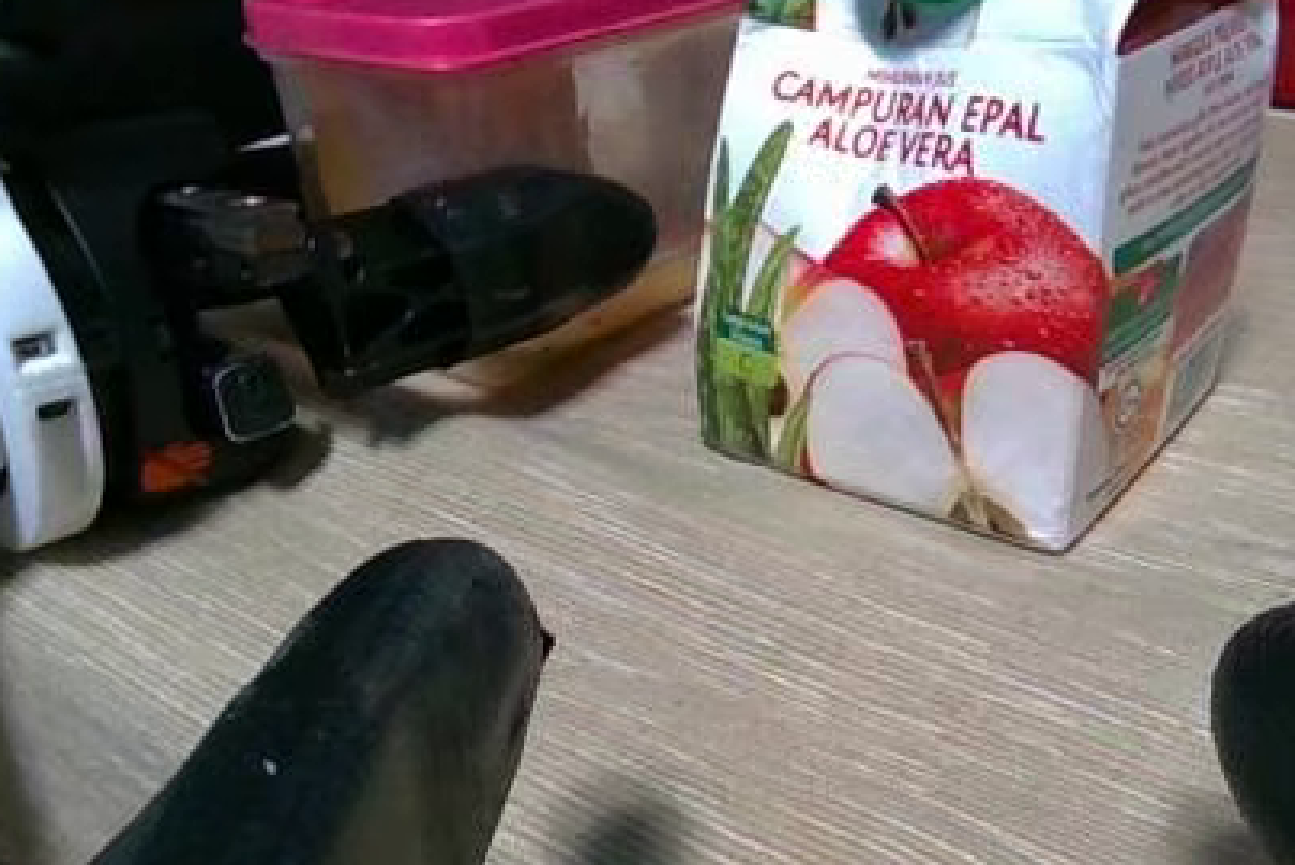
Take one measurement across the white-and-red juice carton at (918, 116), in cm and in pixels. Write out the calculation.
Actual span: about 8.0 cm
Edge pixels: (731, 82), (1252, 179)
Span in the image = sqrt((1252 - 731)^2 + (179 - 82)^2) = 530 px
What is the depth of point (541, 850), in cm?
14.6
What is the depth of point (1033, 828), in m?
0.143
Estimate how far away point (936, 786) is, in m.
0.150
